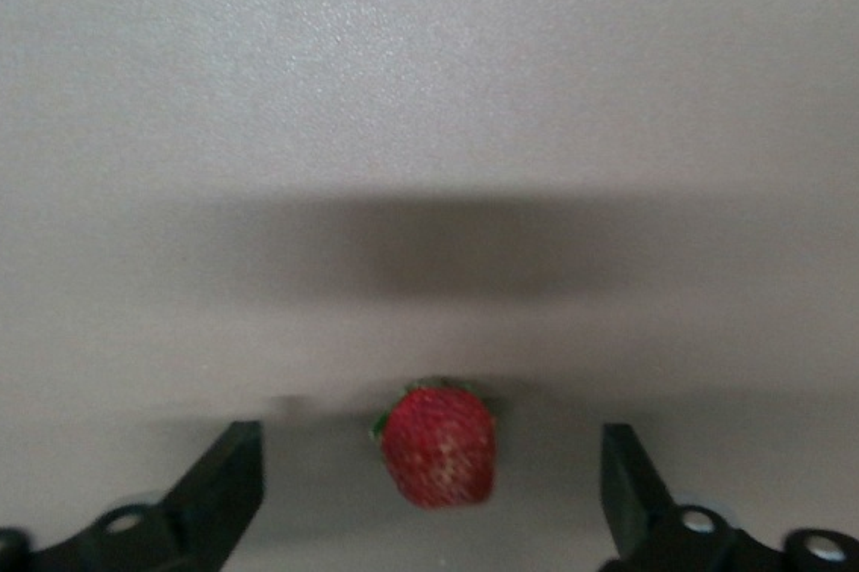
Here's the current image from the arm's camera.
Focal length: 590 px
Q: What is the lateral distance, with direction, from the gripper tips to the strawberry? Report lengths in cm.
A: 0.2 centimeters right
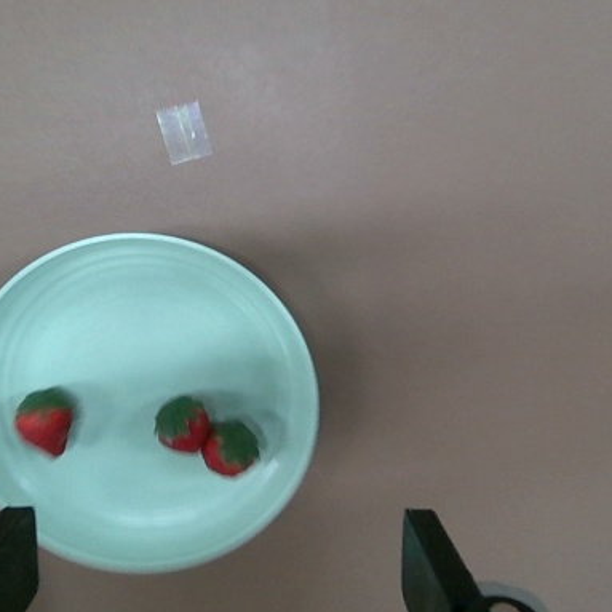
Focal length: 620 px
Q: What is the lateral distance, with direction, from the gripper tips to the lone strawberry? Report lengths in cm.
A: 10.8 centimeters left
